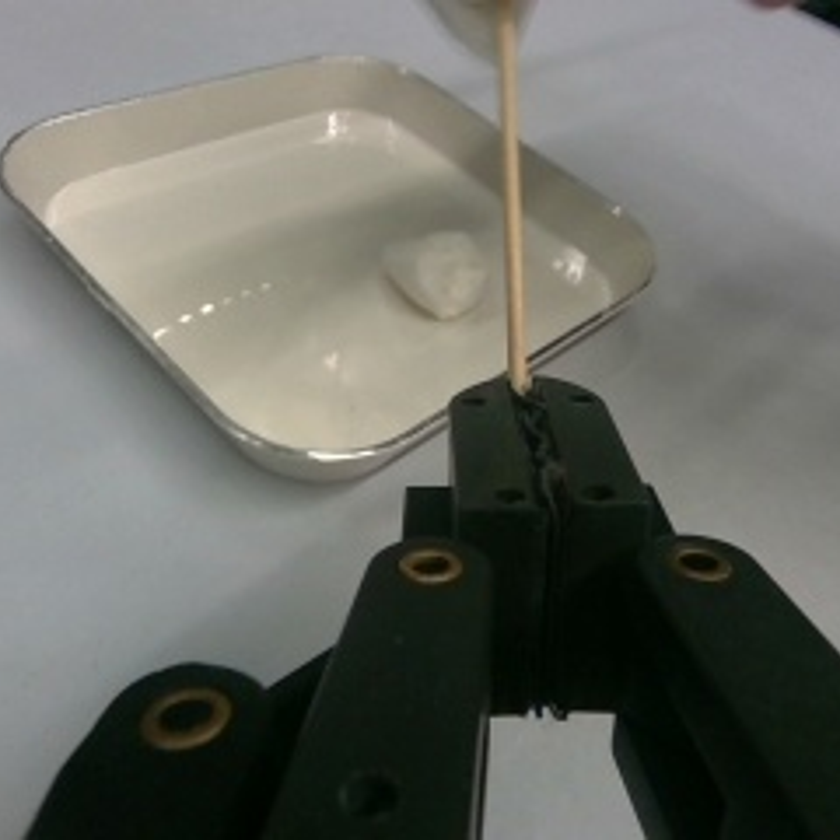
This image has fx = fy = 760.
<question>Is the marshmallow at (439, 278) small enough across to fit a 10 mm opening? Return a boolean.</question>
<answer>False</answer>
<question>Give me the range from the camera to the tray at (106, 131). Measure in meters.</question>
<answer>0.231 m.</answer>
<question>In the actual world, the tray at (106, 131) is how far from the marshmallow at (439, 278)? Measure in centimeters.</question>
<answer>11.2 cm or so.</answer>
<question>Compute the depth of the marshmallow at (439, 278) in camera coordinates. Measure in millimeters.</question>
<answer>It's about 225 mm away.</answer>
